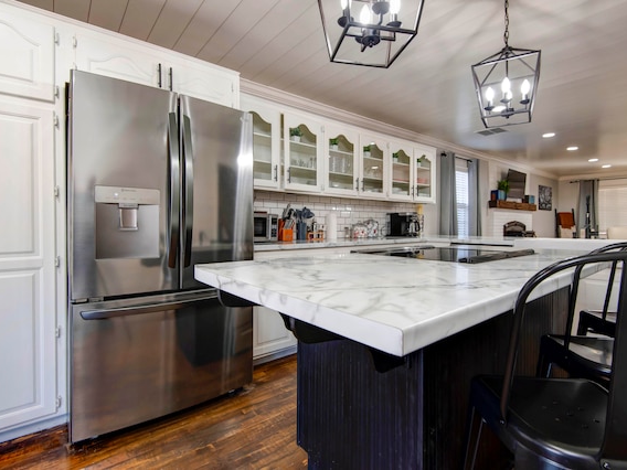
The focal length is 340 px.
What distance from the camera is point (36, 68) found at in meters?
1.78

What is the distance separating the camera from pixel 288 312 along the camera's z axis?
26.9 inches

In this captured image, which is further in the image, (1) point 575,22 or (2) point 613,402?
(1) point 575,22

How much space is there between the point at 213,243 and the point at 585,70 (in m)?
3.32

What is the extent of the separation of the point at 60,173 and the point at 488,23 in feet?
8.81

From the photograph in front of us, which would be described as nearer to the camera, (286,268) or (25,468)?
(286,268)

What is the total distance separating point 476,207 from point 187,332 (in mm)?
5156

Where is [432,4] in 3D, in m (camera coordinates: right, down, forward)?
(0.70, -1.35, 1.97)

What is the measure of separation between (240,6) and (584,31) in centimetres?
227

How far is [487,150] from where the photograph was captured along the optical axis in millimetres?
5752

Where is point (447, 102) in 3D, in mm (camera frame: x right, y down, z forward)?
(1417, -1399, 3535)

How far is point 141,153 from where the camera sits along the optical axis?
1841 mm

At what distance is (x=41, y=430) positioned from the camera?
1854 millimetres

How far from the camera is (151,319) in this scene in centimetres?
188

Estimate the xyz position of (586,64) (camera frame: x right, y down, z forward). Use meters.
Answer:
(2.23, -1.39, 2.70)

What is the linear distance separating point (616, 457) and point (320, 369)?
0.81 m

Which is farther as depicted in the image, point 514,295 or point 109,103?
point 109,103

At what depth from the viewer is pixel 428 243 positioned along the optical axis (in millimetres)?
4153

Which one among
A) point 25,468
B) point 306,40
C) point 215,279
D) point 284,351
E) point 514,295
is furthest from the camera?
point 284,351

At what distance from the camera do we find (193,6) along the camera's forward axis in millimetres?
2053

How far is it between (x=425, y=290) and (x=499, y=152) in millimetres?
6216

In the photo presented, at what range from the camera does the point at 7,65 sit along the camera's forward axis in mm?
1720

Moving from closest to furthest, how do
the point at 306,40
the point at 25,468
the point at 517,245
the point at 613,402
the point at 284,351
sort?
the point at 613,402 → the point at 25,468 → the point at 306,40 → the point at 284,351 → the point at 517,245
